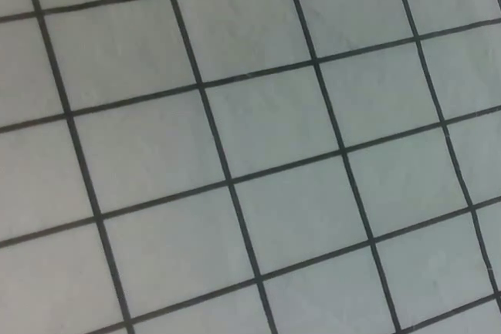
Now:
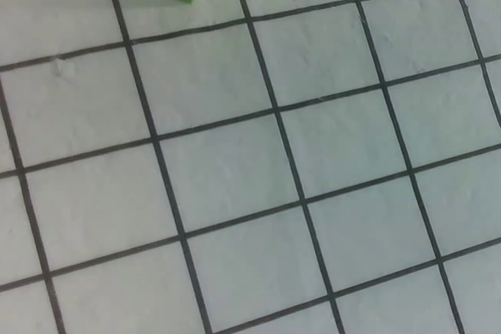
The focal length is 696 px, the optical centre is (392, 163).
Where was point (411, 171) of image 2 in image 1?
[344, 151]
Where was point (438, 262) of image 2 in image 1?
[370, 243]
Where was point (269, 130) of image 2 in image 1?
[192, 107]
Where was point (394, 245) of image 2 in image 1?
[325, 226]
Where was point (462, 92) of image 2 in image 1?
[397, 70]
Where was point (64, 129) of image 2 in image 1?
out of view
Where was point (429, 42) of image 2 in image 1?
[362, 18]
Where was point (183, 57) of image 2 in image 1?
[99, 29]
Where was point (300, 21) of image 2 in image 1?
out of view
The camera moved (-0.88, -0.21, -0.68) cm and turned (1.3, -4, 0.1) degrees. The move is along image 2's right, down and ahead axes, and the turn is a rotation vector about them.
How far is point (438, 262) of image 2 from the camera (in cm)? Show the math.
Same point in image 1: (370, 243)
Lens distortion: small
Corrected for the turn = (370, 243) rotated by (-1.3, 4, -0.1) degrees = (419, 259)
Shift in x = 419 - 438 = -19 px
Pixels from centre = 419 - 392 = 27 px
Depth = (focal length * move right - pixels from centre * move ahead) / shift = (696 * (-0.88) - 27 * (-0.68)) / (-19) = (-612.48 - (-18.36)) / (-19) = -594.12 / (-19) = 31.3 cm
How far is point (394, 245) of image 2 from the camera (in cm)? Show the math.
Same point in image 1: (325, 226)
Lens distortion: small
Corrected for the turn = (325, 226) rotated by (-1.3, 4, -0.1) degrees = (374, 242)
Shift in x = 374 - 394 = -20 px
Pixels from centre = 374 - 392 = -18 px
Depth = (focal length * move right - pixels from centre * move ahead) / shift = (696 * (-0.88) - (-18) * (-0.68)) / (-20) = (-612.48 - 12.24) / (-20) = -624.72 / (-20) = 31.2 cm
